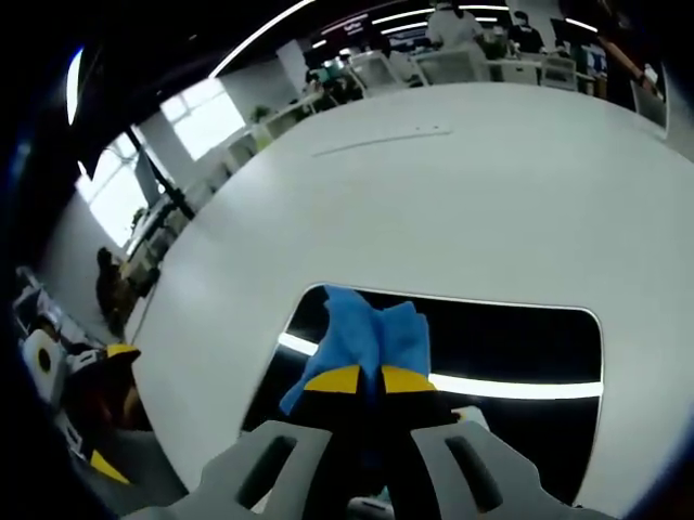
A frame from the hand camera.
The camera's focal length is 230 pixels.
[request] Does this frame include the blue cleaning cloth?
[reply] yes
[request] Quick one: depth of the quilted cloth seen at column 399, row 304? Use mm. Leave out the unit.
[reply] not in view
